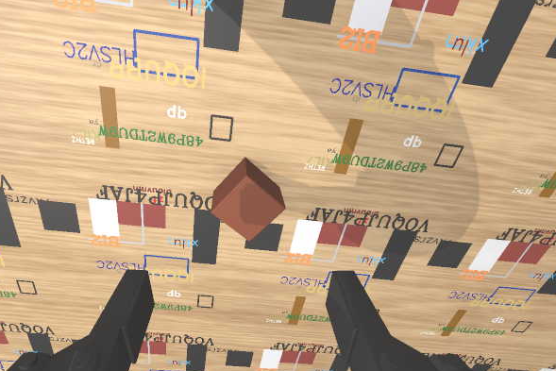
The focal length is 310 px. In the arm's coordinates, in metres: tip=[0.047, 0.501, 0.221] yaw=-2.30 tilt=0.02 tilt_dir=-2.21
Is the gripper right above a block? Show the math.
Block: at (247, 200)
Going straight down, the gripper lands at: (236, 147)
Gap right in the picture ~ 0.008 m
Gap up in the picture ~ -0.030 m
Picture right, in the arm's axes = (cos(yaw), sin(yaw)) = (cos(-2.30), sin(-2.30)) = (-0.666, -0.746)
Picture up, in the arm's axes = (-sin(yaw), cos(yaw)) = (0.746, -0.666)
Move = gap right * picture right + gap up * picture up = 0.008 * (-0.666, -0.746) + (-0.030) * (0.746, -0.666) = (-0.028, 0.014) m
Goal = tip + move = (0.047, 0.501) + (-0.028, 0.014) = (0.019, 0.515) m
Distance to move = sqrt((-0.028)**2 + 0.014**2) = 0.031 m
Lined up (within 0.02 m)? 0.031 >= 0.02, so no
